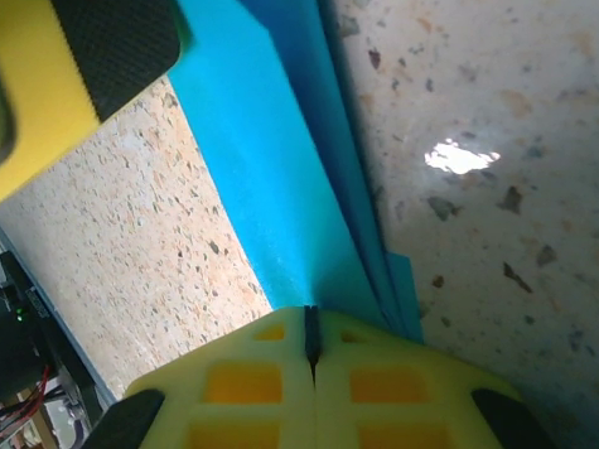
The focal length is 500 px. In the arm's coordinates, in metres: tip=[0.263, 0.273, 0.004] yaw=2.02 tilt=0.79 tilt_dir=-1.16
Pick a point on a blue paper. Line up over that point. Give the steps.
Blue paper: at (245, 96)
Going straight down, the gripper lands at: (326, 329)
Error right in the picture ~ -0.015 m
Error up in the picture ~ 0.044 m
Picture right, in the arm's axes = (cos(yaw), sin(yaw)) = (cos(2.02), sin(2.02)) = (-0.434, 0.901)
Picture up, in the arm's axes = (-sin(yaw), cos(yaw)) = (-0.901, -0.434)
Move = error right * picture right + error up * picture up = -0.015 * (-0.434, 0.901) + 0.044 * (-0.901, -0.434) = (-0.033, -0.033) m
Goal = tip + move = (0.263, 0.273) + (-0.033, -0.033) = (0.230, 0.240) m
Distance to move = sqrt((-0.033)**2 + (-0.033)**2) = 0.047 m
Lined up already (within 0.02 m)? 0.047 >= 0.02, so no
